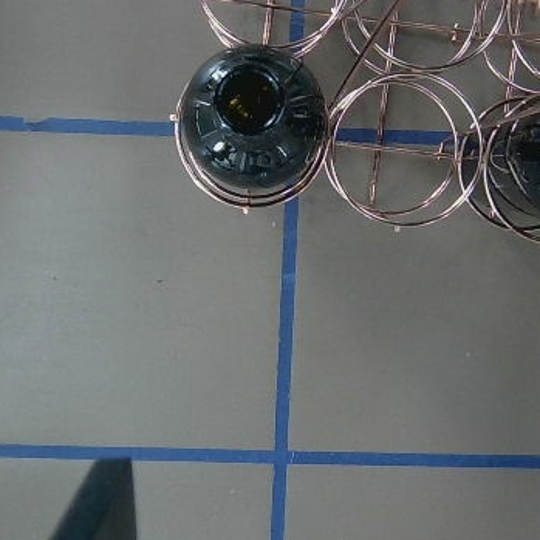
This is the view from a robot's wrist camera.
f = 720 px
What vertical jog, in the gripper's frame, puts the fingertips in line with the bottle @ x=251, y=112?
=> up 83 millimeters
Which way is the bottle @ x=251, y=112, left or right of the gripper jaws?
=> left
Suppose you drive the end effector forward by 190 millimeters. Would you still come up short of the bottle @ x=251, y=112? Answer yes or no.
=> no
